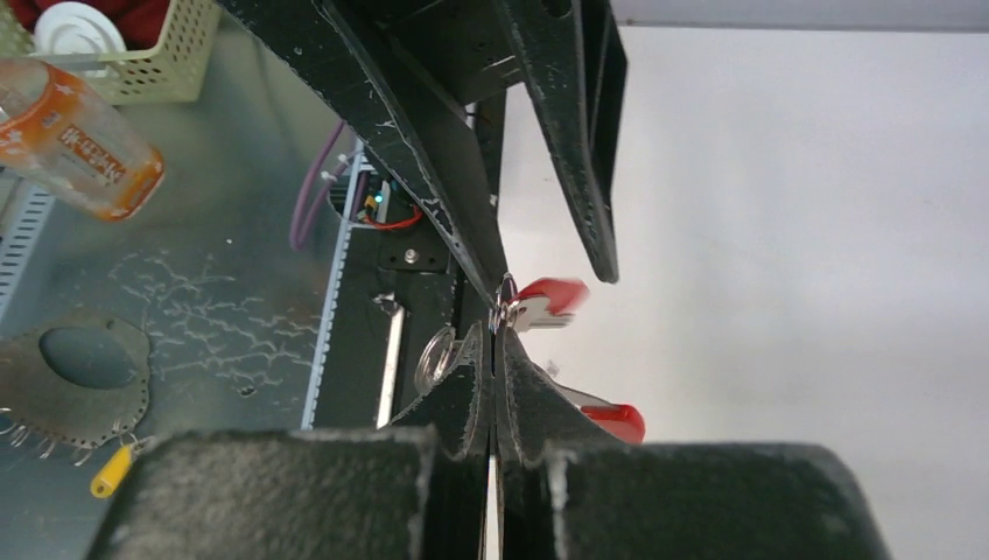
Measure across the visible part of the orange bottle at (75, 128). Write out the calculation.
Actual span ≈ 9.9 cm
Edges: (44, 186), (96, 92)
Span in the image = sqrt((96 - 44)^2 + (186 - 92)^2) = 107 px
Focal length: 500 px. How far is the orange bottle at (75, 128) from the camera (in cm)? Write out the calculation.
Distance from the camera = focal length * actual span / span in the image = 500 * 9.9 / 107 = 46.3 cm
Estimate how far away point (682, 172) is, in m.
0.548
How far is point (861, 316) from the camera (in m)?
0.481
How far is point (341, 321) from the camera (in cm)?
49.1
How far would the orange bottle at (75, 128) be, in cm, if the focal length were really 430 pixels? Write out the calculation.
Distance from the camera = focal length * actual span / span in the image = 430 * 9.9 / 107 = 39.8 cm
